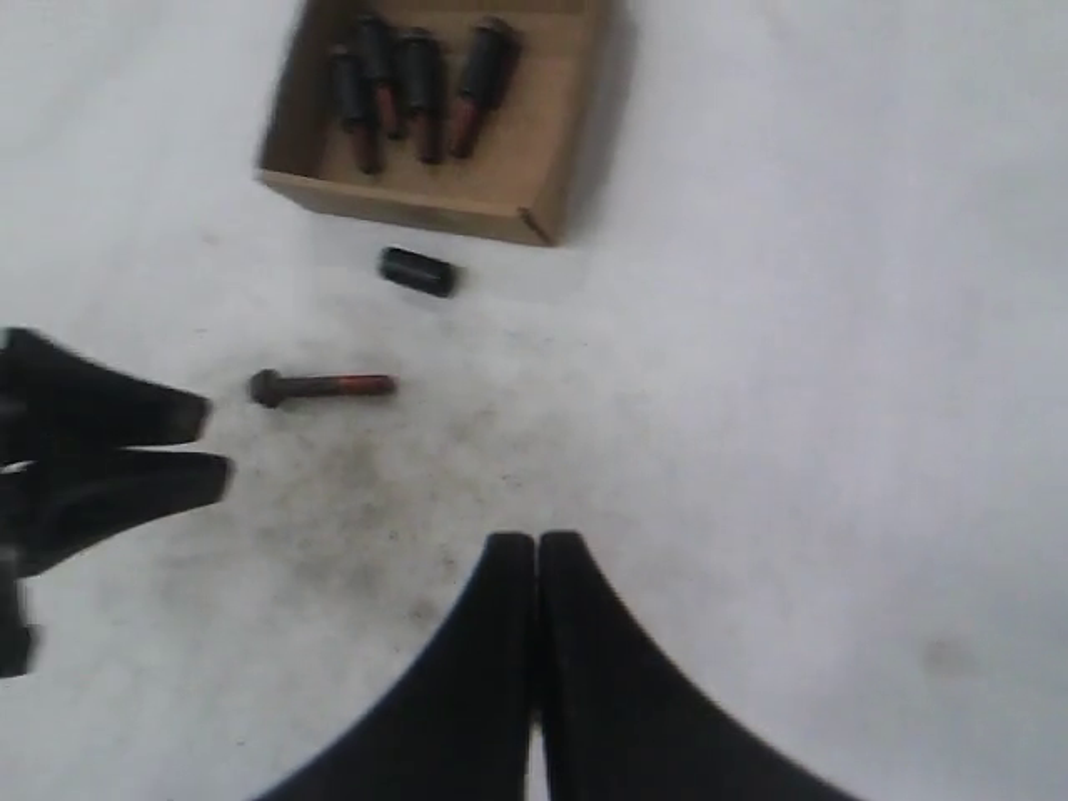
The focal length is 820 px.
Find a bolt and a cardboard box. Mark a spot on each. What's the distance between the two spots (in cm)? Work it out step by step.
Bolt: pixel (326, 389), depth: about 40.9 cm
Cardboard box: pixel (403, 201), depth: about 38.8 cm
Difference across the image: about 9.9 cm
Depth difference = 40.9 - 38.8 = 2.1 cm
Distance = sqrt(difference across the image^2 + depth difference^2) = sqrt(9.9^2 + 2.1^2) = 10.1 cm
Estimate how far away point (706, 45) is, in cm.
40.2
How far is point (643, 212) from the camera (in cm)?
39.0
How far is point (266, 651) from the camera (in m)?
0.391
